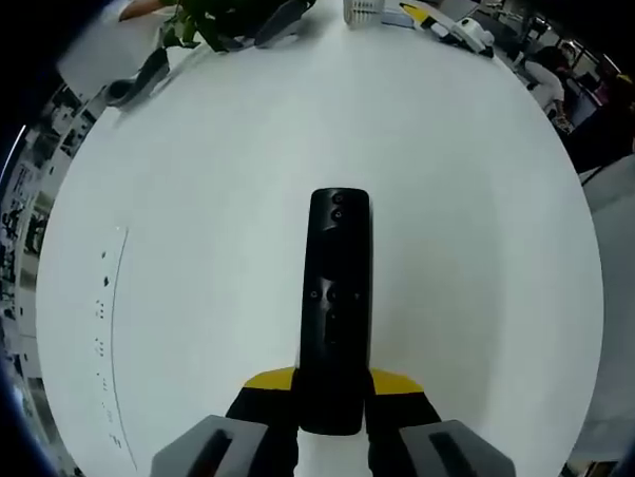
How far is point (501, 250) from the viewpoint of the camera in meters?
0.13

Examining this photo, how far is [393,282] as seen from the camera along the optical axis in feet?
0.43

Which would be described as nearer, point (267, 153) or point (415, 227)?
point (415, 227)

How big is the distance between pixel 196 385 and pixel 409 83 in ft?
1.17

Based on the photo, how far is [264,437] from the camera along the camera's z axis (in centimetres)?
4.6

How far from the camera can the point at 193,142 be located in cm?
19.5

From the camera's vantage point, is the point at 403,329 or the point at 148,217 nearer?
the point at 403,329

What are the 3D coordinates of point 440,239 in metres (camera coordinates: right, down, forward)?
(0.084, -0.001, 0.138)

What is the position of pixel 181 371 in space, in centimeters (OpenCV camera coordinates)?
(-10.7, 9.7, 12.4)

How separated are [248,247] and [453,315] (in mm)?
146

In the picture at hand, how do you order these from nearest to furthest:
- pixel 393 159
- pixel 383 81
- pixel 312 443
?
pixel 312 443 < pixel 393 159 < pixel 383 81

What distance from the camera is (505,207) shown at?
14.0 cm

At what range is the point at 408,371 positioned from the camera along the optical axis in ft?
0.37

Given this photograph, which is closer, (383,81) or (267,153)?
(267,153)

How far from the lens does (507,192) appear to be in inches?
5.68

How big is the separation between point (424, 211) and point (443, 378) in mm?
117

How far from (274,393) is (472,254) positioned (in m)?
0.15

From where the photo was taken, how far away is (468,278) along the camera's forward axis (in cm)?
12.6

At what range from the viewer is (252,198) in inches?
6.35

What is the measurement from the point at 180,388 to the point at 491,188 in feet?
1.00

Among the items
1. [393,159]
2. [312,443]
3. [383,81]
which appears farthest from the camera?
[383,81]

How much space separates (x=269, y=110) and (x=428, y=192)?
0.17 meters

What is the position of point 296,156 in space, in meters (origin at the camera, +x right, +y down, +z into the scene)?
(-0.017, -0.066, 0.170)
